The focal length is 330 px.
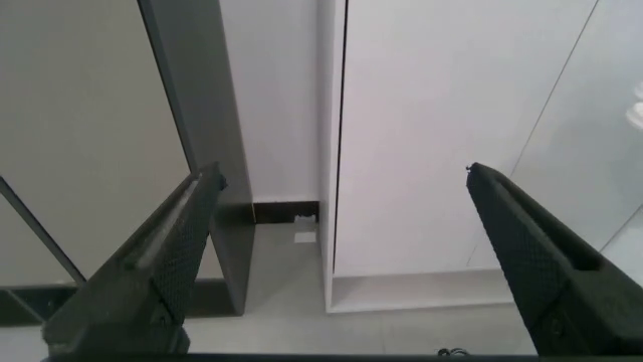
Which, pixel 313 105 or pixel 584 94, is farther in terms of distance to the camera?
pixel 313 105

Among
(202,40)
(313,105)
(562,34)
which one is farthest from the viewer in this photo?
(313,105)

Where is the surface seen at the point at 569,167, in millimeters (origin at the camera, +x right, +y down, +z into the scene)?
(332, -24, 434)

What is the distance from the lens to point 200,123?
1.400ft

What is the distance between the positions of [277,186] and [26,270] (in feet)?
1.522

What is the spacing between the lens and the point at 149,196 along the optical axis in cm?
43.2

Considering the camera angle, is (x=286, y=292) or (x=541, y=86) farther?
(x=286, y=292)

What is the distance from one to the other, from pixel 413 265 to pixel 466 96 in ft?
1.012

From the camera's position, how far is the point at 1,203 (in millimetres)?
426

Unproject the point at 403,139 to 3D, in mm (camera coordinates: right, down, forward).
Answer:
(98, -55, 391)

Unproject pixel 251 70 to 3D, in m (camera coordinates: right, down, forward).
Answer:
(-0.125, -0.207, 0.592)

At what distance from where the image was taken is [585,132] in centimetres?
39.9

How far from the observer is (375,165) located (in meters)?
0.415

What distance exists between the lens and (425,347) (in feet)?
2.031

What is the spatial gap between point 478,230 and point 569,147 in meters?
0.168

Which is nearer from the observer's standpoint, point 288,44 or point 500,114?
point 500,114

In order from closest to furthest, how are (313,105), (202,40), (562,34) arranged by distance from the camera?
1. (562,34)
2. (202,40)
3. (313,105)

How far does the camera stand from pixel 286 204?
79.8 cm

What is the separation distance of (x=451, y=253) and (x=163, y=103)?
0.474 meters

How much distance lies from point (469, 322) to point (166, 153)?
0.631 meters

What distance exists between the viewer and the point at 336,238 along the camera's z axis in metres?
0.506

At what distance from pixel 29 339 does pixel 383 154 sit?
0.731 metres

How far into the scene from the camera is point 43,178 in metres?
0.405
